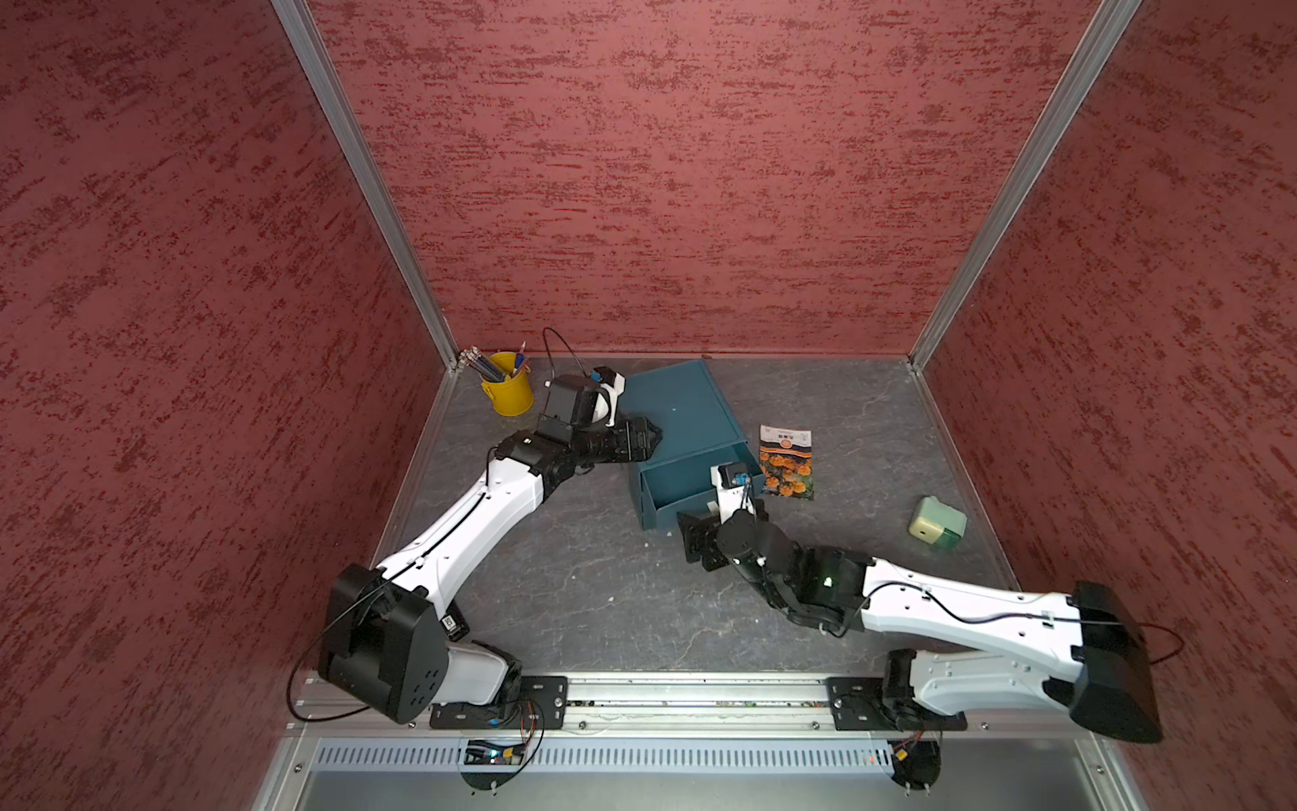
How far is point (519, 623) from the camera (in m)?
0.83
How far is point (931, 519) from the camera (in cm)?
90.7
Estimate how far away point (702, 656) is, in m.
0.80
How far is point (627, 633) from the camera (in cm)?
82.6
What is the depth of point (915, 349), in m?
1.25
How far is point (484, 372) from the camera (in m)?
1.03
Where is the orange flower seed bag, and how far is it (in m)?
(785, 453), 1.057 m
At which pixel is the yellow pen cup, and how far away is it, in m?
(509, 397), 1.054 m
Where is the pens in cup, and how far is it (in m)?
(470, 357), 0.985 m
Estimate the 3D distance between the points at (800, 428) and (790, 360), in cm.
21.6
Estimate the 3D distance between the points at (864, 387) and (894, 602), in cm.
76.7
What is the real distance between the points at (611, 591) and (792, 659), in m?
0.32
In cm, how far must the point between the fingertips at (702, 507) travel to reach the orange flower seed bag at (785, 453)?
36.5
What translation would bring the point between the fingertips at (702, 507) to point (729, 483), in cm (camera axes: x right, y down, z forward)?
2.6, -5.7, -12.0
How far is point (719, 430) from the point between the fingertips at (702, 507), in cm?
13.6
